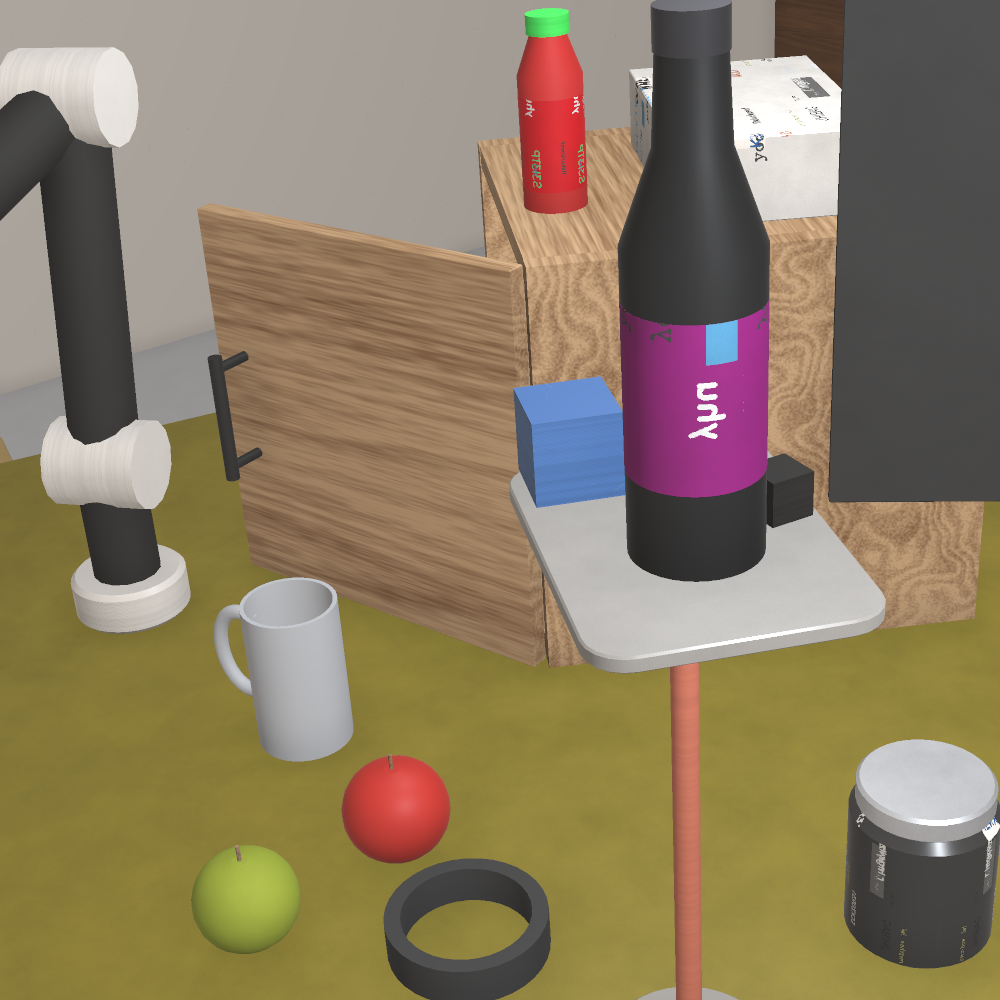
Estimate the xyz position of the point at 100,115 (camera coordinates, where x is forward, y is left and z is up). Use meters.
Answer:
(1.152, 0.277, 0.267)

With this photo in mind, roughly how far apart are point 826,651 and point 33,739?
0.572 metres

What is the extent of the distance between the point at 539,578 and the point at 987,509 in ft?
1.404

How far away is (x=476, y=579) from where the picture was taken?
1.209m

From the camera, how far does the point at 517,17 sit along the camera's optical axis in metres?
4.428

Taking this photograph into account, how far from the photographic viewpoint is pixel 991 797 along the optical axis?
0.887m

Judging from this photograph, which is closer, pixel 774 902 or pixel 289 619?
pixel 774 902

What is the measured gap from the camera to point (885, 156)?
1.029m

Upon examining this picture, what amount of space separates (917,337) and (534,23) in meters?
0.330

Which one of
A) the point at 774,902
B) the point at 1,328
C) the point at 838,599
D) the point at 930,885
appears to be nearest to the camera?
the point at 838,599

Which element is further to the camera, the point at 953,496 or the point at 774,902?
the point at 953,496

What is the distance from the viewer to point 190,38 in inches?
152.94

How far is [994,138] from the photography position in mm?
1017

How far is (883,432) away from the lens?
1.116 meters

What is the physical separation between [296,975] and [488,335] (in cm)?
42.5

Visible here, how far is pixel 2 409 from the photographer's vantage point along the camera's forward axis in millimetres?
3821

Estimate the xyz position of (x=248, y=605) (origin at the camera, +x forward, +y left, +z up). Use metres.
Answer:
(1.121, 0.170, -0.071)
